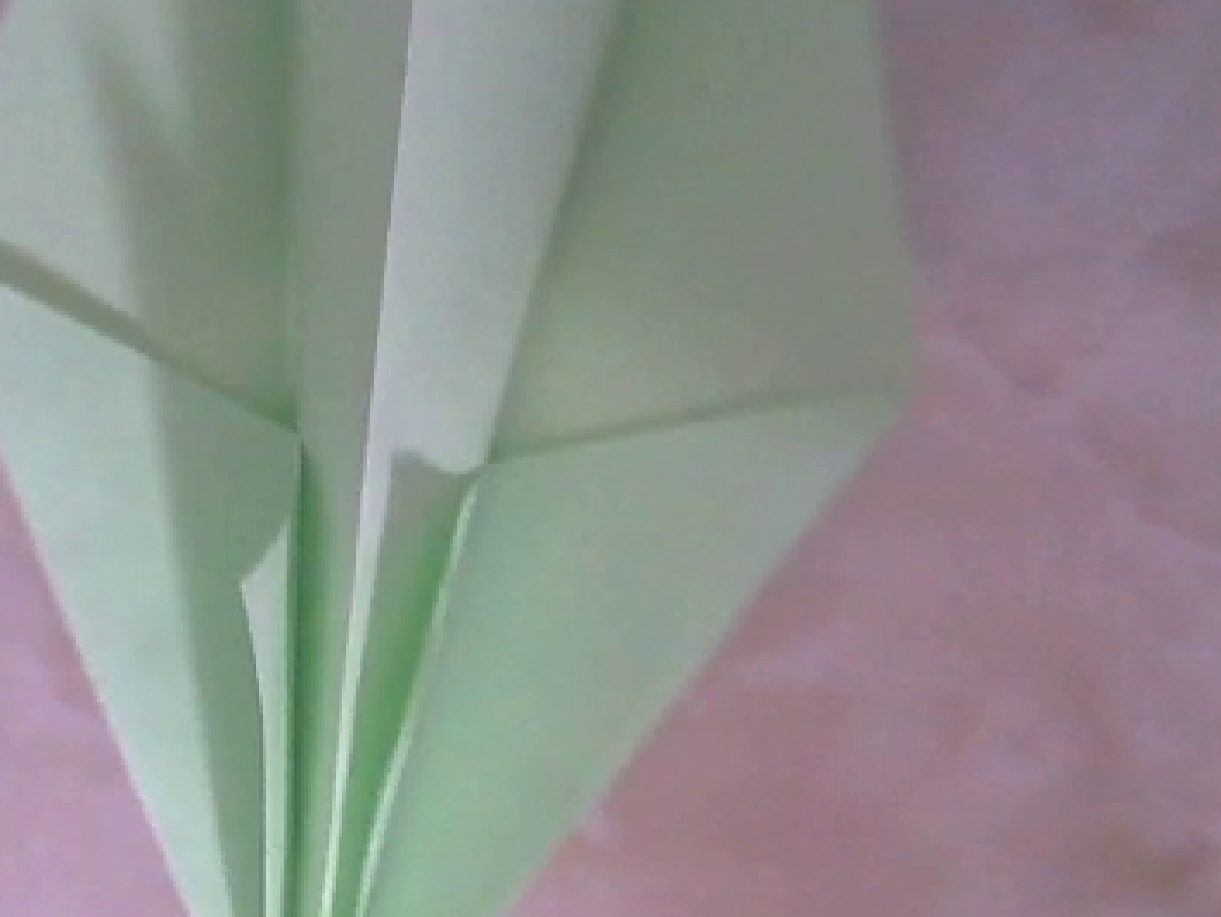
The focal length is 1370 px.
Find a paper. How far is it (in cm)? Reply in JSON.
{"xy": [416, 230], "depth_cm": 17.0}
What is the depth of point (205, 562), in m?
0.186
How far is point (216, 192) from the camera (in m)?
0.187
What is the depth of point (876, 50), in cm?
18.0
